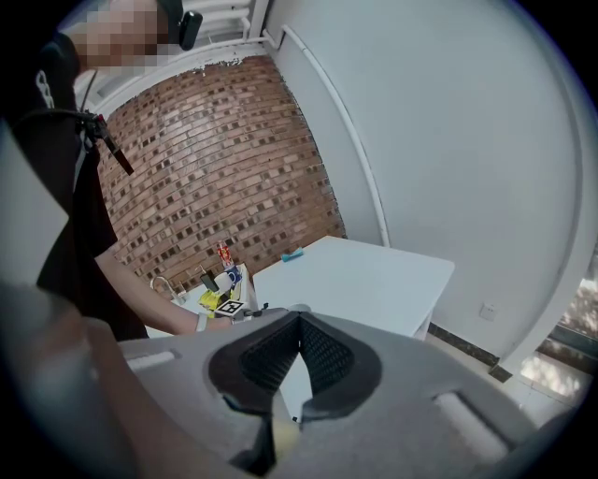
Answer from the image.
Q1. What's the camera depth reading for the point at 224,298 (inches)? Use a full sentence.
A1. The distance between the lens and the point at 224,298 is 25.5 inches.

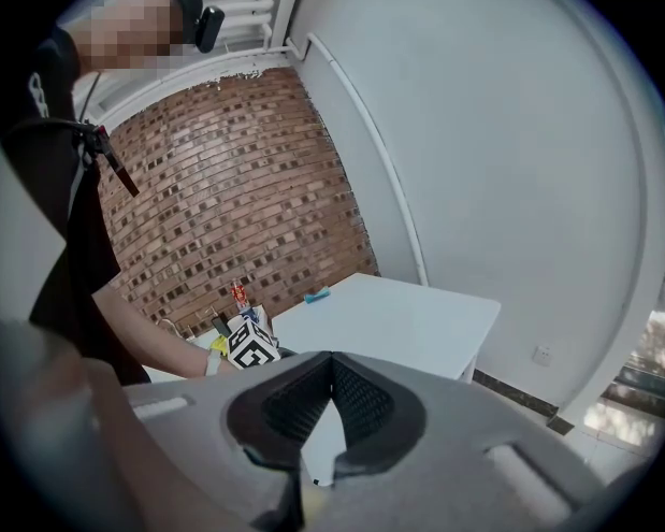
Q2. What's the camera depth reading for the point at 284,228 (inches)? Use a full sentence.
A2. The distance between the lens and the point at 284,228 is 36.7 inches.

